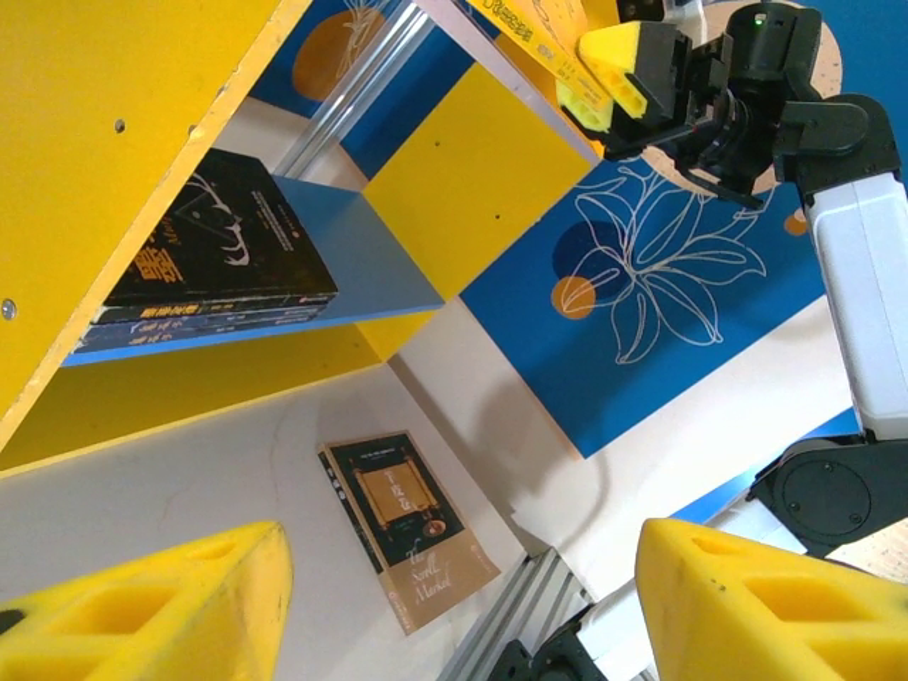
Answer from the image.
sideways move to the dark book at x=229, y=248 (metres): left 0.16
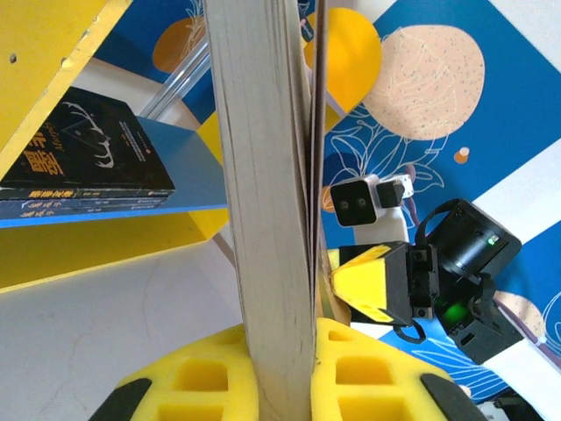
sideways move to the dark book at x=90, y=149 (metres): left 0.20
